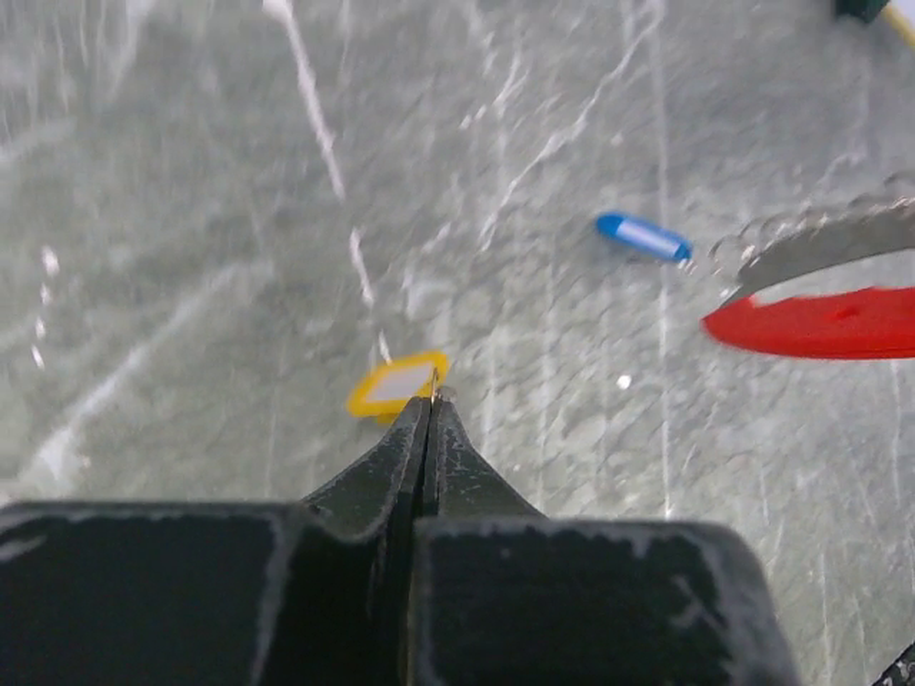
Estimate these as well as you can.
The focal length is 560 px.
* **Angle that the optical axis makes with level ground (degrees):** 61 degrees
